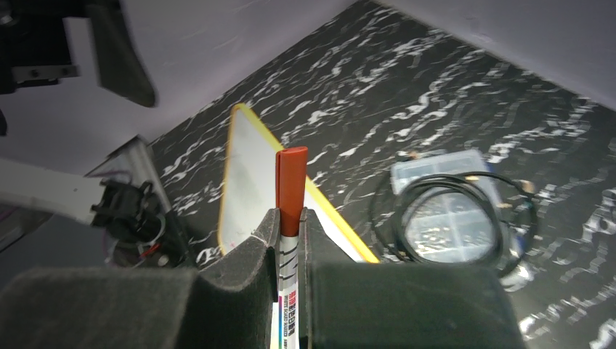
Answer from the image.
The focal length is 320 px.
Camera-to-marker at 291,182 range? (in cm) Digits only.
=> 13.5
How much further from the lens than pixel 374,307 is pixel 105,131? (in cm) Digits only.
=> 72.9
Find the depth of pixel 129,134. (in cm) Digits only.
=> 80.1
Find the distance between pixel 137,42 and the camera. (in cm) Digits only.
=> 67.3
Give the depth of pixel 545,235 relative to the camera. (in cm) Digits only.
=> 43.5
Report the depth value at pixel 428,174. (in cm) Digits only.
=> 48.5
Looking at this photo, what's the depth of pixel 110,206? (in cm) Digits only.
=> 50.9
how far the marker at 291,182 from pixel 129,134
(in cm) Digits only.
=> 81.2
